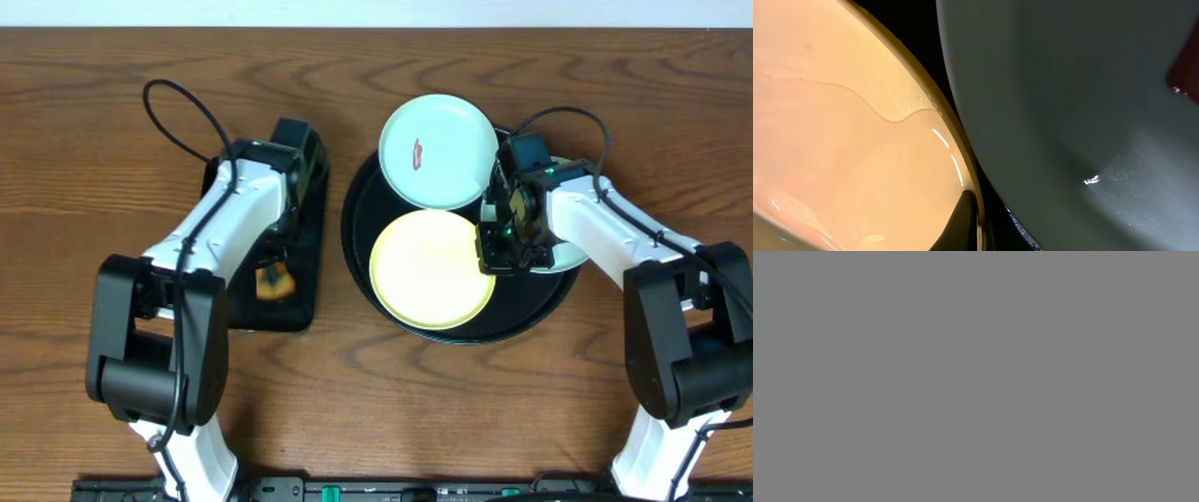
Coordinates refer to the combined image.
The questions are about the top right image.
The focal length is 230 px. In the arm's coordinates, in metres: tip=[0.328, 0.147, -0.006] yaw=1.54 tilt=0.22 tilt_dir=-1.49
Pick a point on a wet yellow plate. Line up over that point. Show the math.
Wet yellow plate: pixel (843, 118)
Spot straight below the gripper: (976, 196)
Gap right in the picture ≈ -0.064 m
Gap up in the picture ≈ 0.030 m
Picture right, in the arm's axes = (cos(yaw), sin(yaw)) = (cos(1.54), sin(1.54)) = (0.031, 1.000)
Picture up, in the arm's axes = (-sin(yaw), cos(yaw)) = (-1.000, 0.031)
Move = gap right × picture right + gap up × picture up = -0.064 × (0.031, 1.000) + 0.030 × (-1.000, 0.031) = (-0.032, -0.063) m
Target = tip + move = (0.328, 0.147) + (-0.032, -0.063) = (0.296, 0.084) m
Distance to move = √((-0.032)² + (-0.063)²) = 0.071 m
Lined up before the move (within 0.02 m)? 0.071 ≥ 0.02, so no
